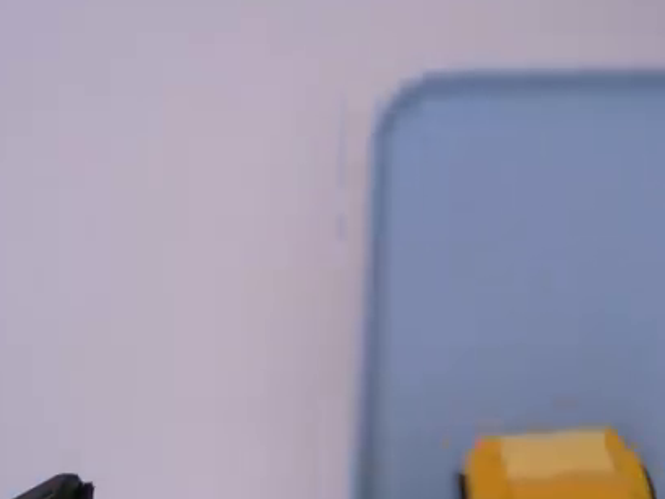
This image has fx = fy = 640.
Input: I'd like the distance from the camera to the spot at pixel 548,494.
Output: 17.7 centimeters
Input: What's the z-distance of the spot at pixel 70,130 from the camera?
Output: 33.7 centimeters
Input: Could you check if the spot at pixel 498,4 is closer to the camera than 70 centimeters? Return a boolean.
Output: true
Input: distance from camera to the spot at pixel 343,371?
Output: 25.8 centimeters
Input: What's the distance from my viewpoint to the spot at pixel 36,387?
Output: 27.7 centimeters
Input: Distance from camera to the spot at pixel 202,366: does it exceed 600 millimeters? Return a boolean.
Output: false
